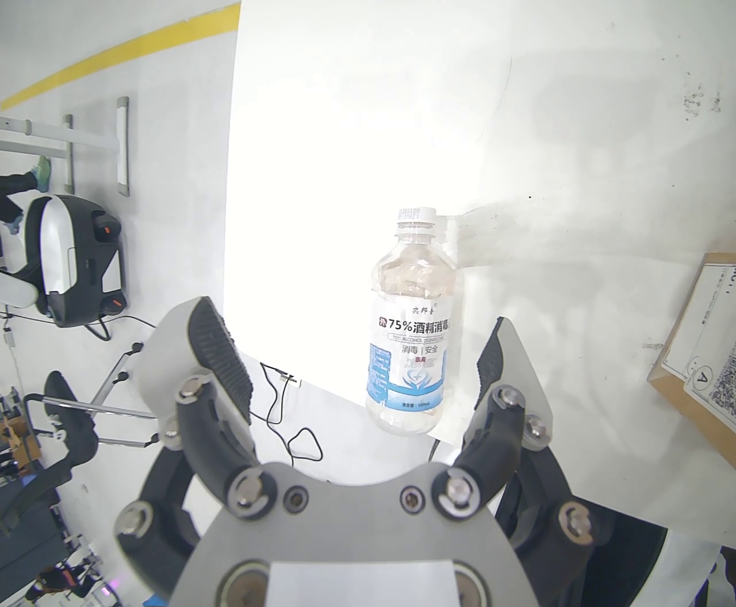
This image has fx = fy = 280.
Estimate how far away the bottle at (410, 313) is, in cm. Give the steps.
True span ≈ 17.4 cm
Edges: (405, 434), (416, 207)
Span in pixels = √((416 - 405)² + (434 - 207)²) = 227 px
Distance = focal length · true span / span in pixels = 280 · 17.4 / 227 = 21.5 cm
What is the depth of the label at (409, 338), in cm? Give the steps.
True span ≈ 8.8 cm
Edges: (406, 410), (411, 297)
Span in pixels = √((411 - 406)² + (410 - 297)²) = 113 px
Distance = focal length · true span / span in pixels = 280 · 8.8 / 113 = 21.8 cm
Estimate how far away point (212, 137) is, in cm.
108.1
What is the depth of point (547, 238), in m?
0.204
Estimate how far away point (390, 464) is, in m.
1.050
